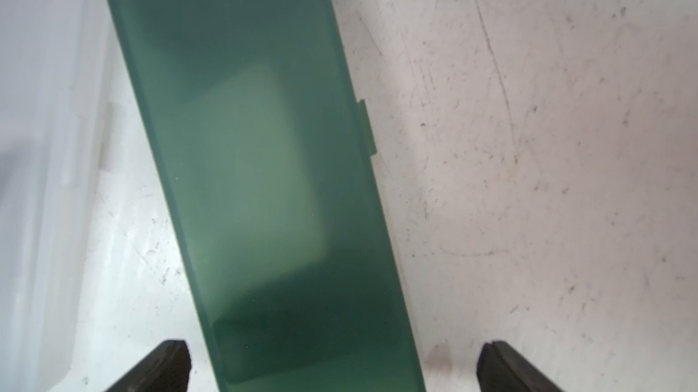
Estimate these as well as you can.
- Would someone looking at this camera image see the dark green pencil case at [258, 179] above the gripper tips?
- Yes.
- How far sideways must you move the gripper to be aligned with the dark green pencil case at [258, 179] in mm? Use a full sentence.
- In the left-right direction, the dark green pencil case at [258, 179] is displaced from the claw by 30 mm to the left.
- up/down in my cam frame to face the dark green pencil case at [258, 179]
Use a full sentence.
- From the wrist cam's viewpoint, getting the tool on the dark green pencil case at [258, 179] means going up.
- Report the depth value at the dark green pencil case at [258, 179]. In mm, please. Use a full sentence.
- In camera coordinates, the dark green pencil case at [258, 179] has a depth of 103 mm.
